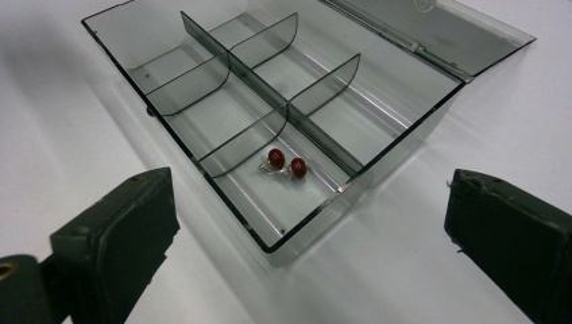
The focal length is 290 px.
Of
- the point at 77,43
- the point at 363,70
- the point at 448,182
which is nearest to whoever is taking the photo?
the point at 448,182

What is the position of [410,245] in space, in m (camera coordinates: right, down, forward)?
(0.063, 0.041, 0.146)

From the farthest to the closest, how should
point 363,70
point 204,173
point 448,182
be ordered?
point 363,70 → point 448,182 → point 204,173

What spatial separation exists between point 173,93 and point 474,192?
164 mm

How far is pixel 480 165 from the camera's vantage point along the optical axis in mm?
166

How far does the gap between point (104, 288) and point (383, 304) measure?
11.8 cm

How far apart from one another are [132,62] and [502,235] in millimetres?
235

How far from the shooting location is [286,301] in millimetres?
135

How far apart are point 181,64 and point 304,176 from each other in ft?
0.44

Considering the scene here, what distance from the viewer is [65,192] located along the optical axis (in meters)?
0.17

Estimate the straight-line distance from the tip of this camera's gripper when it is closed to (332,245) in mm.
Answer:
50

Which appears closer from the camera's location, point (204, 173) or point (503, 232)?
point (503, 232)

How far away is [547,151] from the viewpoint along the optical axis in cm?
16.9

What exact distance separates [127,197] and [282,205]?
9.9cm

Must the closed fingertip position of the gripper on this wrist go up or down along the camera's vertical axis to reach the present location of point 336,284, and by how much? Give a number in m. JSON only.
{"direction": "down", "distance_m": 0.049}

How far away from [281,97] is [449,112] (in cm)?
10.9

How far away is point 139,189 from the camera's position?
0.07 metres

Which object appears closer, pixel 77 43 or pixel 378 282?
pixel 378 282

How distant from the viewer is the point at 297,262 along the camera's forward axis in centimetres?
14.3

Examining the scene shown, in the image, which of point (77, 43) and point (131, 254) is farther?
point (77, 43)

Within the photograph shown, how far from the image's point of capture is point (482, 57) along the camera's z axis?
0.687 feet

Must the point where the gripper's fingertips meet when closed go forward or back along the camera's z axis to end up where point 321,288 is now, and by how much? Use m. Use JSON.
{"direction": "forward", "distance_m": 0.025}

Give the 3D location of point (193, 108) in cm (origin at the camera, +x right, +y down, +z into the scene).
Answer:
(-6.1, -3.6, 19.5)

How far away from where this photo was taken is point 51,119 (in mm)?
196

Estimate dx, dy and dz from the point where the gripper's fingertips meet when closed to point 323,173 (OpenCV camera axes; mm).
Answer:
(13, -2, 54)

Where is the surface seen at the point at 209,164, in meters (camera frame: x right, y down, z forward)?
(-0.038, 0.001, 0.150)

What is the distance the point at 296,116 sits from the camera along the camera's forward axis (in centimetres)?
16.4
